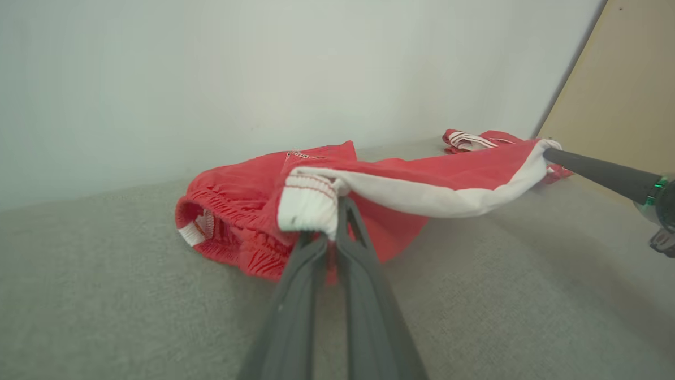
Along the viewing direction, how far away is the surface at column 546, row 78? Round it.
The surface at column 546, row 78 sits about 98 cm away.
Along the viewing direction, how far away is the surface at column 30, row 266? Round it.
The surface at column 30, row 266 sits about 18 cm away.
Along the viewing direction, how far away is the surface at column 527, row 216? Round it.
The surface at column 527, row 216 sits about 36 cm away.
